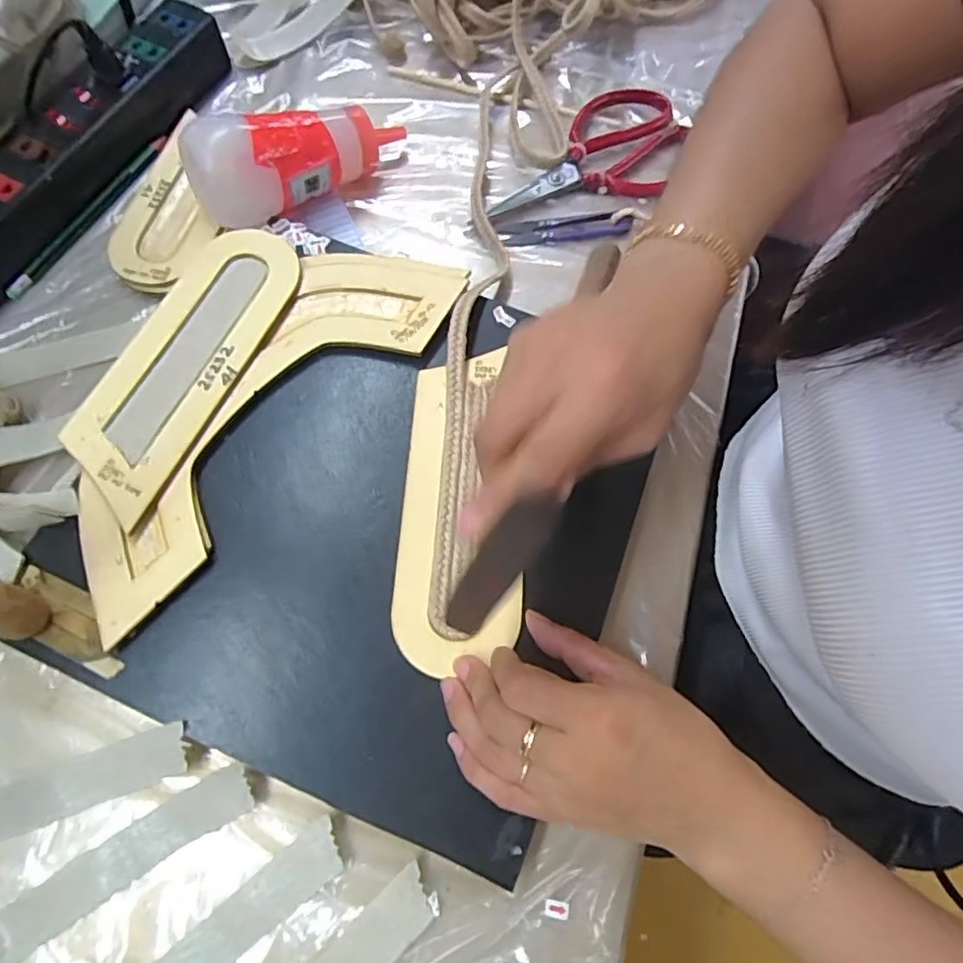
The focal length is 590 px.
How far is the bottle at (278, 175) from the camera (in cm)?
41.0
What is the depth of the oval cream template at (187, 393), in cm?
35.6
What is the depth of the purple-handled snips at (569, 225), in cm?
43.8
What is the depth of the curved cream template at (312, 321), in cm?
34.7
